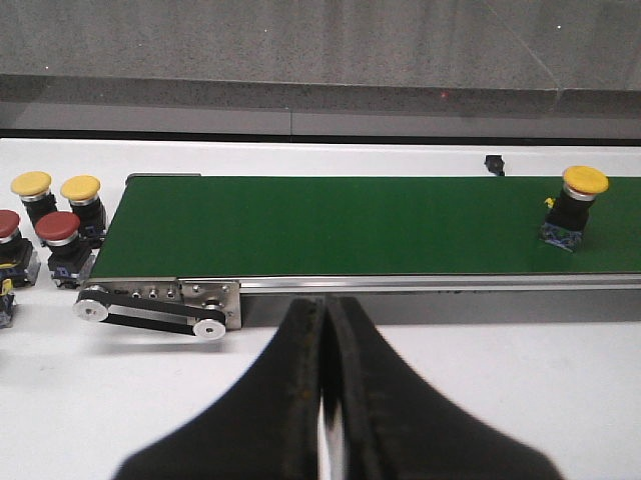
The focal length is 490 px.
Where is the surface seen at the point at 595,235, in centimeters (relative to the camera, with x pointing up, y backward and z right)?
(-1.7, -48.3, 26.7)

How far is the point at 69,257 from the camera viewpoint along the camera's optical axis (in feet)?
1.564

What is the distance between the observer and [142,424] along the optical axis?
39.8 cm

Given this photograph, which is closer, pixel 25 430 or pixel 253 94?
pixel 25 430

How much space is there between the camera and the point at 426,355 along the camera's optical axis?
0.460 m

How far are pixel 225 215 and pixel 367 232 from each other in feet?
0.466

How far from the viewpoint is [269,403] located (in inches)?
2.87

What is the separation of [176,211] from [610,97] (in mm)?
600

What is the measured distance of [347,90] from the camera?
0.669 meters

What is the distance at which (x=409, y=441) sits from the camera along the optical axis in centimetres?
6.3

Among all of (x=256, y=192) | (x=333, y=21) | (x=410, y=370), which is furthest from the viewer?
(x=333, y=21)

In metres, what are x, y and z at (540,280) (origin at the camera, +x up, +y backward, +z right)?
(-0.057, -0.449, 0.199)

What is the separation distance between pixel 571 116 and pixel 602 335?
0.355m

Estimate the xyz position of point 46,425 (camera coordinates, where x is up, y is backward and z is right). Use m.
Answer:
(-0.166, -0.394, -0.219)

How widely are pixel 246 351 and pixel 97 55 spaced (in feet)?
1.616

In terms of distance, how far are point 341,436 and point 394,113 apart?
0.653 metres

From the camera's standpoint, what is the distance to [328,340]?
0.353ft

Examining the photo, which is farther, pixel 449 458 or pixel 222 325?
pixel 222 325

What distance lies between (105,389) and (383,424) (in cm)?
41.7

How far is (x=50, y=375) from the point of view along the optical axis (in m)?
0.427

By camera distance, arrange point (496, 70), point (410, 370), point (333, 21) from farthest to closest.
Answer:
point (333, 21) → point (496, 70) → point (410, 370)

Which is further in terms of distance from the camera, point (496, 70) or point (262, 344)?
point (496, 70)

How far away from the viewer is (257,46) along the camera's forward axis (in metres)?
0.748
